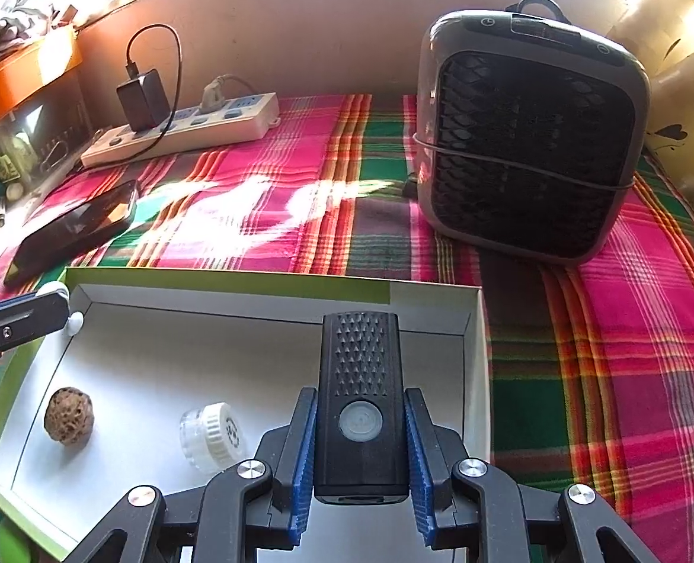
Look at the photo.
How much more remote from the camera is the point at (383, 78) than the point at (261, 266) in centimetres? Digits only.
19.3
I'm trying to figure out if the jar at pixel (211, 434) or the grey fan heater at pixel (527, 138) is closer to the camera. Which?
jar
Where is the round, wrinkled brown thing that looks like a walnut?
It is inside the shallow white tray, to the left of the small white cap-like object.
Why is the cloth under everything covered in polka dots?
The cloth doesn't have polka dots; it has a plaid pattern of crossing stripes.
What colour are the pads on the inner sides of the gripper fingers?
The pads on the gripper fingers are blue.
